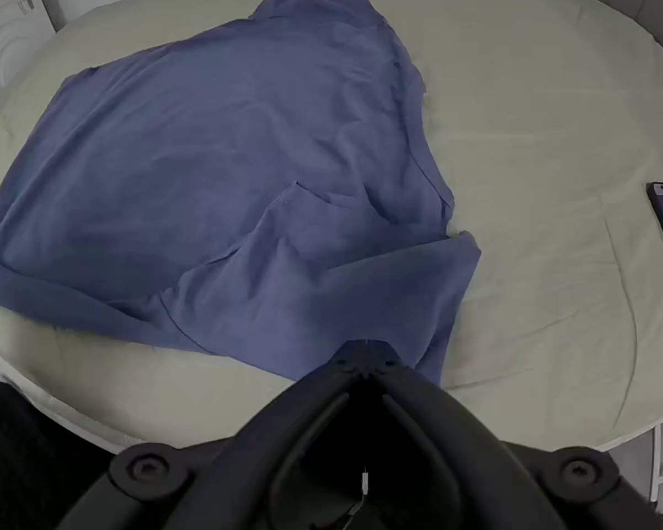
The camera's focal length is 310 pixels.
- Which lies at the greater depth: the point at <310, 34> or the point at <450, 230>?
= point at <310, 34>
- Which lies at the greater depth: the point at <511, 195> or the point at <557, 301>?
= point at <511, 195>
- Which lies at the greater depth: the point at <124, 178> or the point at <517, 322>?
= point at <124, 178>
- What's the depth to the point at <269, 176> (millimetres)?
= 273
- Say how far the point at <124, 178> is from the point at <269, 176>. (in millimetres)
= 177
